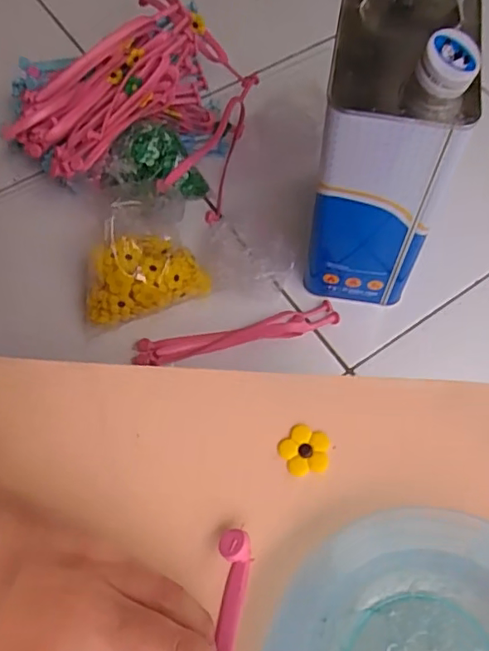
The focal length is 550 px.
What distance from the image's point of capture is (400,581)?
224 mm

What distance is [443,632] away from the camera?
8.53 inches

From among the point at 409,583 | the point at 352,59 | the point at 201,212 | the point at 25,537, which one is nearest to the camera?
the point at 25,537

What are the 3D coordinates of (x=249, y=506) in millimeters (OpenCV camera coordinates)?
(2, 83, 248)

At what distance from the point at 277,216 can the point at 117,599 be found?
16.98 inches

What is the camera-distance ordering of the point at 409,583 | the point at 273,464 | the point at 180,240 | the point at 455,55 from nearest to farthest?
the point at 409,583
the point at 273,464
the point at 455,55
the point at 180,240

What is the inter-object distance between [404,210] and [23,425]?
1.058 feet

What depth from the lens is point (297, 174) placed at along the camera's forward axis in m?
0.595

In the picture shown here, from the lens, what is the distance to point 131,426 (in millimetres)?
267

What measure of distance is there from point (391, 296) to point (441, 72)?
24.5 cm

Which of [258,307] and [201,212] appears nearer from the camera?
[258,307]

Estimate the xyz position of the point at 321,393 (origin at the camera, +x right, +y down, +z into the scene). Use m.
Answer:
(0.039, 0.034, 0.268)

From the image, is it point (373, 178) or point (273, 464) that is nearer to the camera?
point (273, 464)

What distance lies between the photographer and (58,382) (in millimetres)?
277

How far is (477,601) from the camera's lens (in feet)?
0.718

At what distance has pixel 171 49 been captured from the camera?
60.2 centimetres

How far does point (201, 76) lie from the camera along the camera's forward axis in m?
0.638

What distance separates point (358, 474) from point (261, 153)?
482 mm

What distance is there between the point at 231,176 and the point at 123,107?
0.445 feet

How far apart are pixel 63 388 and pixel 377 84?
0.957 feet

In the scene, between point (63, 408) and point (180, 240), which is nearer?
point (63, 408)

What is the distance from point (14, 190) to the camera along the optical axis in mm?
638

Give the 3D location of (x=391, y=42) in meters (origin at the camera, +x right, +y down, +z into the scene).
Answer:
(0.112, -0.212, 0.419)
